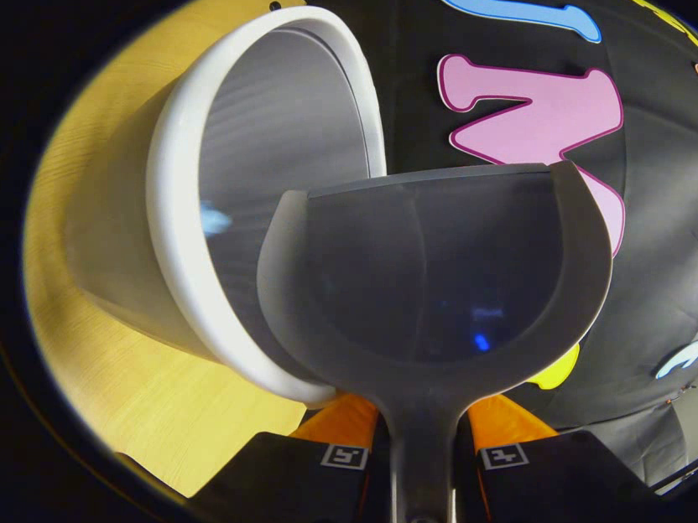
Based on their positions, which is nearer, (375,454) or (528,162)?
(375,454)

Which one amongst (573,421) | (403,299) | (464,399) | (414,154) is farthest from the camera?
(573,421)

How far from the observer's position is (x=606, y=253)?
0.083 m

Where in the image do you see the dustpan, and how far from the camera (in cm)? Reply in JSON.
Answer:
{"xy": [433, 279], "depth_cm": 15.0}

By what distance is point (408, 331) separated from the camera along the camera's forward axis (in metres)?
0.146

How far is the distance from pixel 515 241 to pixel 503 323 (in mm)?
55

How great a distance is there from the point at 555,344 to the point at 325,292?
0.450 feet

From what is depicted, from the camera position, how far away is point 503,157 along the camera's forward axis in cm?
31.0

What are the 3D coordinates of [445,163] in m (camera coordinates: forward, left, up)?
(0.354, -0.135, 0.166)

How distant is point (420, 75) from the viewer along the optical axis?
0.314 meters

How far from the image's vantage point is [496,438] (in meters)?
0.064

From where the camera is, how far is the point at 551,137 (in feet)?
0.863

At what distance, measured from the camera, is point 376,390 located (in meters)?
0.113

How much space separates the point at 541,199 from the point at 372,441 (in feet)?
0.576

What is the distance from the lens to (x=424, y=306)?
147 mm

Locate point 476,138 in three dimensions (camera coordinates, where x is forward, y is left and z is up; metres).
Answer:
(0.317, -0.173, 0.205)

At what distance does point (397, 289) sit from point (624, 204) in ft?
1.380

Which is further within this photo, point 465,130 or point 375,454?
point 465,130
